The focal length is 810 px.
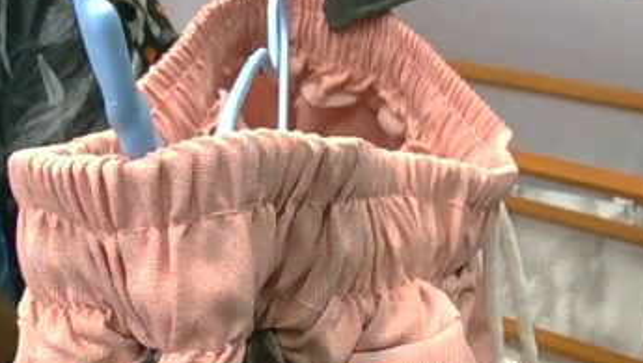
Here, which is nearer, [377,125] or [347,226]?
[347,226]

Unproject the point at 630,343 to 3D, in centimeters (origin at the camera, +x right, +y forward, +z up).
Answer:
(25.6, 68.3, -13.6)

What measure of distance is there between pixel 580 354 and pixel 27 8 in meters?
0.487

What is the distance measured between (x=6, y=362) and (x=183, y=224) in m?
0.509

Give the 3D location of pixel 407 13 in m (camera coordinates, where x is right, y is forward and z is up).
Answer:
(0.084, 0.835, 0.168)

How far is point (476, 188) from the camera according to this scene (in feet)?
0.594

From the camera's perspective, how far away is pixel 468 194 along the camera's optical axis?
17.7 centimetres

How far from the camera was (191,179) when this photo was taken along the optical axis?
0.333 ft

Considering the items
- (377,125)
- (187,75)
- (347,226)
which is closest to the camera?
(347,226)

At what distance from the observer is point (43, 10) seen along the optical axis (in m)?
0.475

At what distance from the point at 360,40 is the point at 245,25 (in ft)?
0.174

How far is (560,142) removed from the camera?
0.763 meters

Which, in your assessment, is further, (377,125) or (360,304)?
(377,125)

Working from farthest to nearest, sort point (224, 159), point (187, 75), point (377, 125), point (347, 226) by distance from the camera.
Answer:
1. point (377, 125)
2. point (187, 75)
3. point (347, 226)
4. point (224, 159)

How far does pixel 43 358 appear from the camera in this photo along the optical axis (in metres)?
0.117

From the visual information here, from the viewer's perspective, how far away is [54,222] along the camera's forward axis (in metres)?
0.108

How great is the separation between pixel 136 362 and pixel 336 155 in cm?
4.3

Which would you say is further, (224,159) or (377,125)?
(377,125)

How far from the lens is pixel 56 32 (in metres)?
0.480

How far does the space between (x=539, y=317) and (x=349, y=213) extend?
0.619 m

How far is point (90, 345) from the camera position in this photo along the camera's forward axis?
4.51 inches

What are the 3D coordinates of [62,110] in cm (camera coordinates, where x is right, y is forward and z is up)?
(-16.4, 50.2, 4.4)
